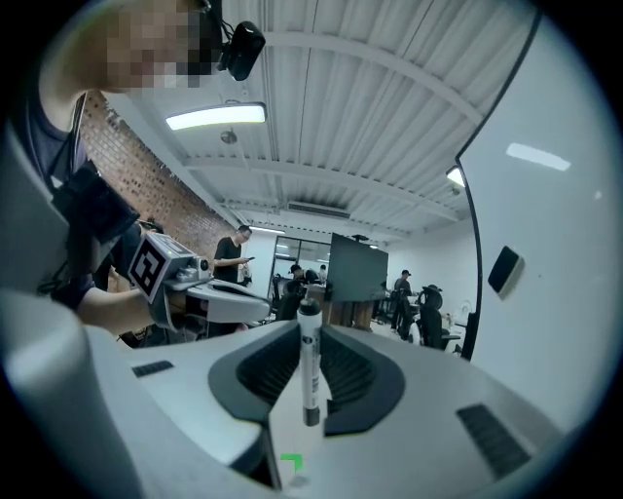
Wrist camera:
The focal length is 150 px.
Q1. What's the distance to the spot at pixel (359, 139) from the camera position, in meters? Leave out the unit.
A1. 1.58

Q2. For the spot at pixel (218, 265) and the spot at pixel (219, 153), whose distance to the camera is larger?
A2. spot at pixel (219, 153)

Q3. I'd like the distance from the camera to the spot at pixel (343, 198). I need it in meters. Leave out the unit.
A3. 3.10

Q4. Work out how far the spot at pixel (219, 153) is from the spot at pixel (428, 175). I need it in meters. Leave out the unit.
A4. 3.49

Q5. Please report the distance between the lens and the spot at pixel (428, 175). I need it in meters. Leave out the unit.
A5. 1.87

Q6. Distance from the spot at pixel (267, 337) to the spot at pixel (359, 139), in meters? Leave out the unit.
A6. 2.18

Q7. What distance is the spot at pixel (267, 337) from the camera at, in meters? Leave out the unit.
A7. 0.08

